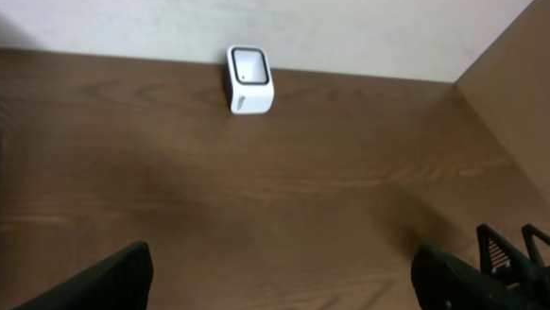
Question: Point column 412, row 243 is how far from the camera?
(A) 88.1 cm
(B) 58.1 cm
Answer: (B)

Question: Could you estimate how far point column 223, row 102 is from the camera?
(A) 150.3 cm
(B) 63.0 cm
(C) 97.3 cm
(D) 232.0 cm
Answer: (B)

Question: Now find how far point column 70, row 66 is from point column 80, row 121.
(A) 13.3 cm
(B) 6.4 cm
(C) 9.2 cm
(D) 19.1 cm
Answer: (A)

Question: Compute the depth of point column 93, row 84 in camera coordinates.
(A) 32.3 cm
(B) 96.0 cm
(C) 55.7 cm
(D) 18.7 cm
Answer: (C)

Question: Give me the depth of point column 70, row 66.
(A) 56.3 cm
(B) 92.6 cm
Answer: (A)

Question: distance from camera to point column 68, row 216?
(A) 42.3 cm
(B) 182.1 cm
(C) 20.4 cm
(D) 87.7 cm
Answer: (A)

